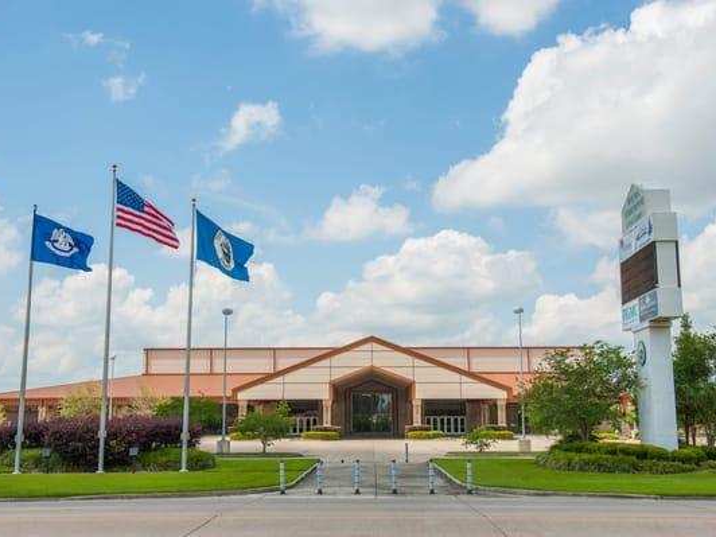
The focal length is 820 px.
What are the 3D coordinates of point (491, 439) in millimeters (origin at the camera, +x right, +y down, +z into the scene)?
(6739, 8602, 41175)

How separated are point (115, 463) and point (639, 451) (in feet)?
64.4

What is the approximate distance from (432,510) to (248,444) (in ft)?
125

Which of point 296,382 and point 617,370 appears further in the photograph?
point 296,382

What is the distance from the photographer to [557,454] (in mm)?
30588

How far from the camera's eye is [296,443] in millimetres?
56427

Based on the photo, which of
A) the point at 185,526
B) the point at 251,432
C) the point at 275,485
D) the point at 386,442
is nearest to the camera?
the point at 185,526

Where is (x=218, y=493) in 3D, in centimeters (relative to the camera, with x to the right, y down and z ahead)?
(-363, 587, 2143)

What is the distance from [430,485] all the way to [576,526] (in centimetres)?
892

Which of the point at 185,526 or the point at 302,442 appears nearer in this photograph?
the point at 185,526

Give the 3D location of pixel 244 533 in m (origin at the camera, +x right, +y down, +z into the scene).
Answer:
(-1.89, 4.40, 13.62)

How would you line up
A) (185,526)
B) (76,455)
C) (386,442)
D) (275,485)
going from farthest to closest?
(386,442), (76,455), (275,485), (185,526)

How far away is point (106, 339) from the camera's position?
92.9 feet

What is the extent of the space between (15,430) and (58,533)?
24.7 meters

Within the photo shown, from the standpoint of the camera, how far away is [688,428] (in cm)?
3506

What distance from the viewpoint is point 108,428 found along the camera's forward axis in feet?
104

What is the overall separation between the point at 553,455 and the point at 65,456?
18520 millimetres

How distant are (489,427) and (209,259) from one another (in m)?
39.8

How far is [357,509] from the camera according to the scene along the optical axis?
17.3 meters

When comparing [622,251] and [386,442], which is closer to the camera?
[622,251]

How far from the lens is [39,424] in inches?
1413

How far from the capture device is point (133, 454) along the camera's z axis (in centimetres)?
2917

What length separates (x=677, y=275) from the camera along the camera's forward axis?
29.6m
